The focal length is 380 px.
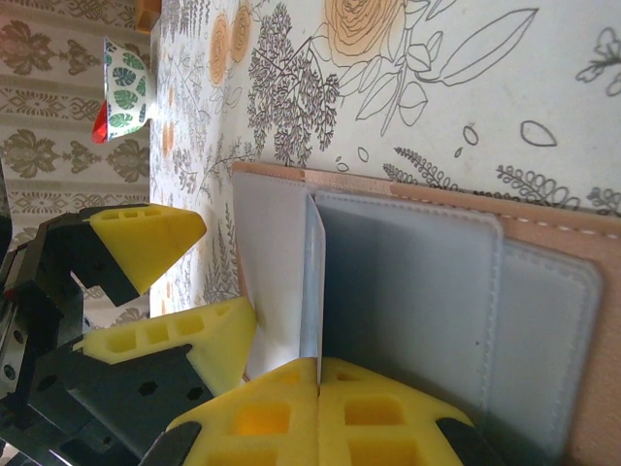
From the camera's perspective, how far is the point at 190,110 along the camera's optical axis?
0.965 ft

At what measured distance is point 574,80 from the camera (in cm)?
5.7

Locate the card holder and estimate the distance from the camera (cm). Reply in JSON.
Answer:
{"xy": [408, 282], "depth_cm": 8.7}

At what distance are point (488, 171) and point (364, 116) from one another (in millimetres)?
42

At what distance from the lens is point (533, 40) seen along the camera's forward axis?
0.062 meters

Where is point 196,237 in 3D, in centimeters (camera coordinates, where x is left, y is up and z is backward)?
(7.5, -0.3, -24.2)

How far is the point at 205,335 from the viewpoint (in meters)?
0.138

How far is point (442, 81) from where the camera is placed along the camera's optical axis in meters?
0.079

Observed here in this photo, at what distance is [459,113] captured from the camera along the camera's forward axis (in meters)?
0.075

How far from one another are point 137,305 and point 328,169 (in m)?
0.619

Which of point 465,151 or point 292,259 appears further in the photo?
point 292,259

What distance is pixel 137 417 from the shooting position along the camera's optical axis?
12.7 centimetres

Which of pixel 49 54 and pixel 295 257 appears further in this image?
pixel 49 54

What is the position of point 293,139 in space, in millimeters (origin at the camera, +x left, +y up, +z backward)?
(7, 34, -140)

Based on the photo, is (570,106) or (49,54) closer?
(570,106)

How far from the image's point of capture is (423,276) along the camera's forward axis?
0.270 ft

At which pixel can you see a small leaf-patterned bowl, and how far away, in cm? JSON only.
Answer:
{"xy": [125, 88], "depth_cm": 42.9}

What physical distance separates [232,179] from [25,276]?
0.103 m

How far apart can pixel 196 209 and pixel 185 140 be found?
70 millimetres
